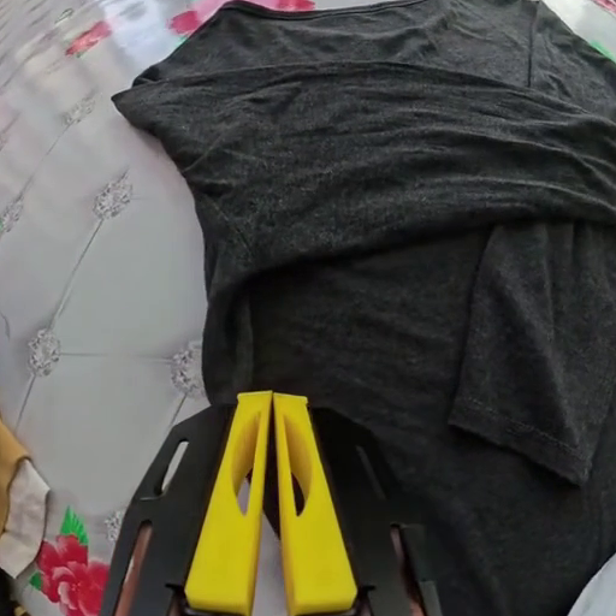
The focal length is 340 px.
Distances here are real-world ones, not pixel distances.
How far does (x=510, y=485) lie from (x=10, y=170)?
0.504 m

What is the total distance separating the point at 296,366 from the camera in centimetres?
18.7

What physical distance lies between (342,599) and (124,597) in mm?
46

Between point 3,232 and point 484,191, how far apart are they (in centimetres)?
38.5

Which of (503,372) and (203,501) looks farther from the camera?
(503,372)

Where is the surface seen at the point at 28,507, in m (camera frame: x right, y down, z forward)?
(-0.203, 0.130, 0.159)

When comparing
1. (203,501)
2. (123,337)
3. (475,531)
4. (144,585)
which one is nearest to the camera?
(144,585)

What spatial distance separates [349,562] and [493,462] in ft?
0.503

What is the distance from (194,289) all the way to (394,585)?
188 mm

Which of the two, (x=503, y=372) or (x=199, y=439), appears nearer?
(x=199, y=439)

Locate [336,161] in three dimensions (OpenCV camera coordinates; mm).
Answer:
(19, -96, 217)

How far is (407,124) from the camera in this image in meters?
0.224

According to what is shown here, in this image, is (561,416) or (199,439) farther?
(561,416)

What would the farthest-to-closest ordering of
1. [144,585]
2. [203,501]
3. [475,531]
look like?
[475,531] → [203,501] → [144,585]

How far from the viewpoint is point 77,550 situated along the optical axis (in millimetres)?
158

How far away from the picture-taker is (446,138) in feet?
0.715

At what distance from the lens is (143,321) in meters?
0.199

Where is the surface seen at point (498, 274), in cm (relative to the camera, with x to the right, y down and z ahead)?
(11.4, -2.5, 19.1)

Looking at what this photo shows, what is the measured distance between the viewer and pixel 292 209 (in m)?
0.206

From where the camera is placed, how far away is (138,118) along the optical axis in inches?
9.28

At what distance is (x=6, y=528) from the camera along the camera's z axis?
15.4 cm

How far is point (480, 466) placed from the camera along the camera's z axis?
16.7 centimetres

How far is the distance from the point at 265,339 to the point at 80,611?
253 mm
